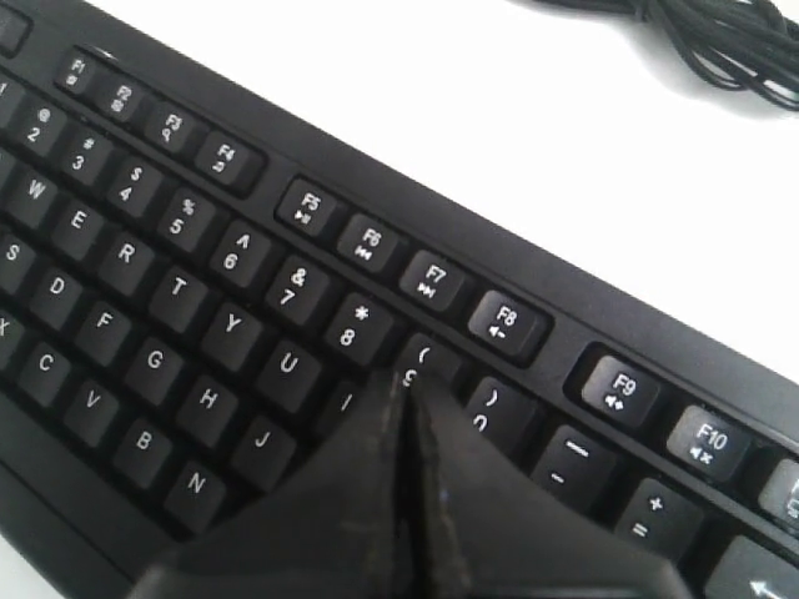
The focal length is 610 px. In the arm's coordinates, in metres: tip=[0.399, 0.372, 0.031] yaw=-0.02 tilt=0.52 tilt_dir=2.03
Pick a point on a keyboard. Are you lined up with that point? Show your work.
Keyboard: at (215, 267)
Going straight down, the gripper lands at: (429, 430)
Offset right in the image ≈ -0.058 m
Offset up in the image ≈ 0.038 m
Image right, in the arm's axes = (cos(yaw), sin(yaw)) = (cos(-0.02), sin(-0.02)) = (1.000, -0.020)
Image up, in the arm's axes = (-sin(yaw), cos(yaw)) = (0.020, 1.000)
Move = offset right × image right + offset up × image up = -0.058 × (1.000, -0.020) + 0.038 × (0.020, 1.000) = (-0.057, 0.039) m
Target = tip + move = (0.399, 0.372) + (-0.057, 0.039) = (0.342, 0.411) m
Distance to move = √((-0.057)² + 0.039²) = 0.069 m
Lined up (within 0.02 m)? 0.069 ≥ 0.02, so no
